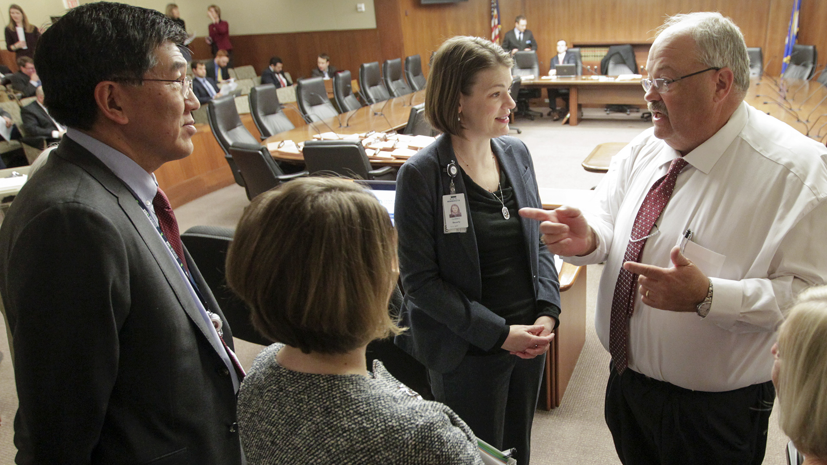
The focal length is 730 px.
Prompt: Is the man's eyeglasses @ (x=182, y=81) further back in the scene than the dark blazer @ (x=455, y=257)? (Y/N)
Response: N

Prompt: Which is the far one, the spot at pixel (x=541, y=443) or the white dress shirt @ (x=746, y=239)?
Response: spot at pixel (x=541, y=443)

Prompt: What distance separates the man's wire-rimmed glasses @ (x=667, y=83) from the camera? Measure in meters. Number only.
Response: 1.536

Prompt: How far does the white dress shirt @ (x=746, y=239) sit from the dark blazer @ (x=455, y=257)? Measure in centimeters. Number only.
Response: 62.0

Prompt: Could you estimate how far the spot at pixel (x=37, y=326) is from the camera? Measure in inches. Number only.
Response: 47.1

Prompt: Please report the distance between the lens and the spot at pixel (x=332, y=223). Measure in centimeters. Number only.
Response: 104.3

